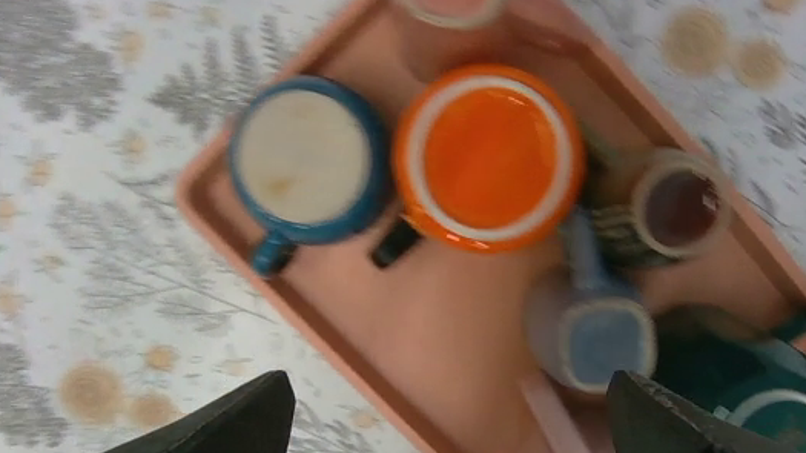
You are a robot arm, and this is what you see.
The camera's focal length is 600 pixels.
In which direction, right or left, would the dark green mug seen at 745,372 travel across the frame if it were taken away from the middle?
right
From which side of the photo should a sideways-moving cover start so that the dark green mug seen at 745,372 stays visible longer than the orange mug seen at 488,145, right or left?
left
